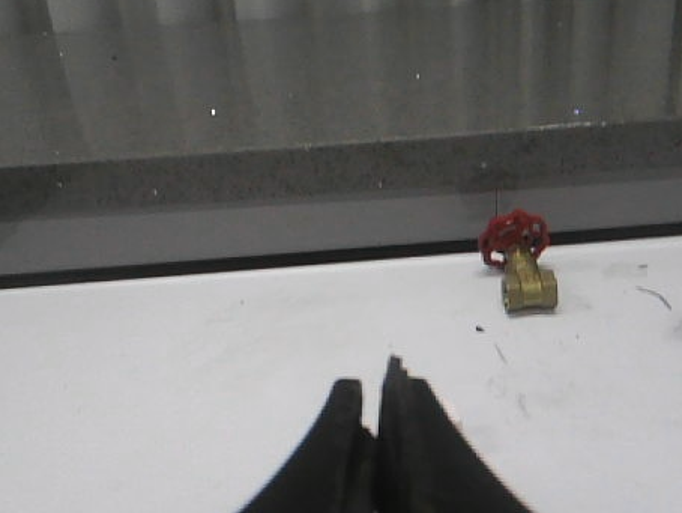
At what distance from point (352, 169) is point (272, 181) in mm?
60

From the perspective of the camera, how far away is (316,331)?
49.3 cm

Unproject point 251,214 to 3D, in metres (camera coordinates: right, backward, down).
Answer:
(-0.068, -0.570, -0.032)

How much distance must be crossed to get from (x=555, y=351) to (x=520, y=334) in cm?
2.7

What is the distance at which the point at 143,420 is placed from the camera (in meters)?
0.422

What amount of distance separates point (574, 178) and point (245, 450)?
0.325 metres

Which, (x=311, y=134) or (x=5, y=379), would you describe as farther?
(x=311, y=134)

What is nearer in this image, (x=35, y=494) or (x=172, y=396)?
(x=35, y=494)

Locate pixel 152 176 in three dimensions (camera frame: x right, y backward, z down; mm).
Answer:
(-139, -555, -59)

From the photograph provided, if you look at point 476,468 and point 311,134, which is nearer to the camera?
point 476,468

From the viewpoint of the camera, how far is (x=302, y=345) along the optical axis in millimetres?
479

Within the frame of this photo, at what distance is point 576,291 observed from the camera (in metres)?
0.512

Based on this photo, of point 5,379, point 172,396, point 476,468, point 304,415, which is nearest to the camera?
point 476,468

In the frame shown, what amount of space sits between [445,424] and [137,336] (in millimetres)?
431

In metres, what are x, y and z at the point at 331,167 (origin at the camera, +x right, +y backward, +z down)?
(-0.007, -0.552, -0.066)

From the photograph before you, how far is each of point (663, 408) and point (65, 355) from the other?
0.366m

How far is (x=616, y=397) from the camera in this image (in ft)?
1.315

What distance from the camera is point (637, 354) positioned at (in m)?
0.436

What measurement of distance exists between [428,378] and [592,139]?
23.3 cm

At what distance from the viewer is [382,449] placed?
12.3cm

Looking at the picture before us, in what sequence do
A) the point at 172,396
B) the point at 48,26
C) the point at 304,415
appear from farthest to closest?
the point at 48,26 → the point at 172,396 → the point at 304,415

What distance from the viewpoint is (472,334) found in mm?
472

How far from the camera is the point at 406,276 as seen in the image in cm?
55.5
